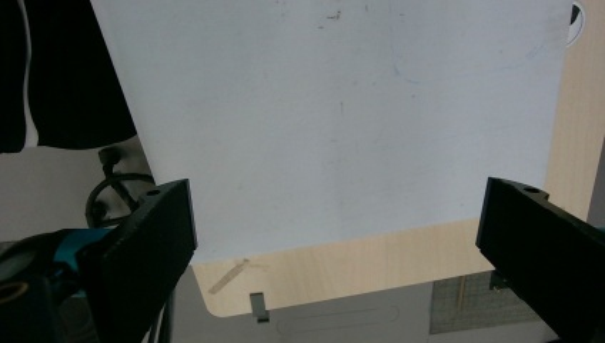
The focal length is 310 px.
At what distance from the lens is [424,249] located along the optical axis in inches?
18.80

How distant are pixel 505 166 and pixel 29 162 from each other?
1292 mm

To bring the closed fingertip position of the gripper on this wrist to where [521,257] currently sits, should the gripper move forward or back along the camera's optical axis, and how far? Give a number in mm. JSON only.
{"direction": "back", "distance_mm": 29}

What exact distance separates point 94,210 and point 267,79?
94.0 cm

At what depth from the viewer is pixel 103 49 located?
402mm

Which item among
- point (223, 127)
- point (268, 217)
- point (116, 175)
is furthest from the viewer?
point (116, 175)

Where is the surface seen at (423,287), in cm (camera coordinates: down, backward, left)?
(52.0, -137.7, -54.0)

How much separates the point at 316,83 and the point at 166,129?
0.182m

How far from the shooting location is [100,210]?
1.049m

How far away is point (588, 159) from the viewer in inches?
17.45

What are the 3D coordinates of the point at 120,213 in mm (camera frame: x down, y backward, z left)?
(146, -1060, 623)

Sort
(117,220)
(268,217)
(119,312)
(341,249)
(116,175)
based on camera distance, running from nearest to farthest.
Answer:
(119,312), (268,217), (341,249), (116,175), (117,220)

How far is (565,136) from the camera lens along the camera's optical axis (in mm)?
427

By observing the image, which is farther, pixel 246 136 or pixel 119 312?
pixel 246 136

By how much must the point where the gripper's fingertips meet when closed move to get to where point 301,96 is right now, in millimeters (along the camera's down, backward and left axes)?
(-94, -250, 9)

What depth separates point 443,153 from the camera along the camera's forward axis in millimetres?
406

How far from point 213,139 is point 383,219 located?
0.830ft

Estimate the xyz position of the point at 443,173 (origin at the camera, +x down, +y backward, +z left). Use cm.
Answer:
(0.3, -41.8, -19.0)

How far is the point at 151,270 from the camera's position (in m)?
0.076

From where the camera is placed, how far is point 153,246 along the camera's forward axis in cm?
7.7

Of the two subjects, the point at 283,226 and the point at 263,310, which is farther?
the point at 263,310

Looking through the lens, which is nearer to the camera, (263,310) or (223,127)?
(223,127)

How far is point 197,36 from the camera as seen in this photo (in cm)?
32.7

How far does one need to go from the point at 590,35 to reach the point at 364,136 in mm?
303

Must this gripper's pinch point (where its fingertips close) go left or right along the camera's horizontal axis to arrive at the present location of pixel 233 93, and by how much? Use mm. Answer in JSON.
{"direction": "left", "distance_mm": 87}

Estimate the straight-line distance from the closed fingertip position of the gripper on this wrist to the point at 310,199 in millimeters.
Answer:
303

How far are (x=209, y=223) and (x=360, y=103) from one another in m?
0.250
